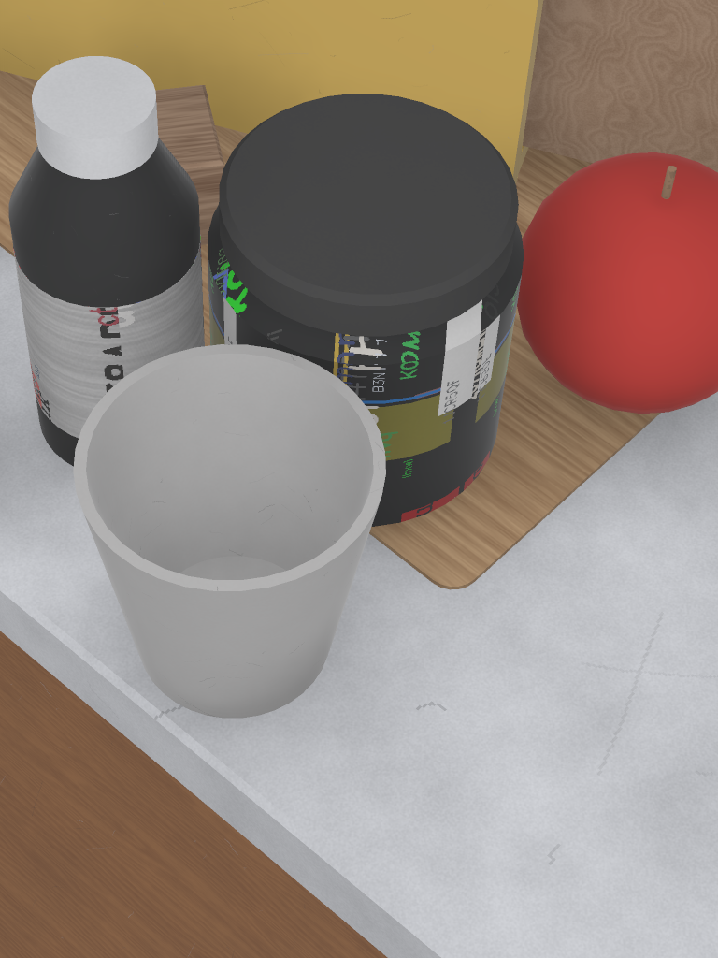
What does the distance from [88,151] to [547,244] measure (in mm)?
139

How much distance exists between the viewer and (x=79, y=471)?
1.473ft

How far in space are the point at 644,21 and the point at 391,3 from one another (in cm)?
7.6

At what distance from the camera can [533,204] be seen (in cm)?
61.6

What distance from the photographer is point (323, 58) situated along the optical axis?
1.953 ft

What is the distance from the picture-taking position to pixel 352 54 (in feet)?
1.937

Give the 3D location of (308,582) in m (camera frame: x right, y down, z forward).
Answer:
(-0.012, 0.024, 0.439)

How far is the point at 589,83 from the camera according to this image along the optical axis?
59.1 cm

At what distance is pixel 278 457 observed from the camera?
49.5 centimetres

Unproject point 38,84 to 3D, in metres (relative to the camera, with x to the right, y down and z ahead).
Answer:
(-0.078, -0.096, 0.463)

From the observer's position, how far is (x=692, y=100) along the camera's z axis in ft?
1.913

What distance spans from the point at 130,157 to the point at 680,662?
198 millimetres

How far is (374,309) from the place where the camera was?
1.514 ft

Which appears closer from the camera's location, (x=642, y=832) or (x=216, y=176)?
(x=642, y=832)

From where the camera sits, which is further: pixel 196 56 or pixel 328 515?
pixel 196 56

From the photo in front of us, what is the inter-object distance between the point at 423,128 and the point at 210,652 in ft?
0.486

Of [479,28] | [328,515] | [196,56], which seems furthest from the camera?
[196,56]
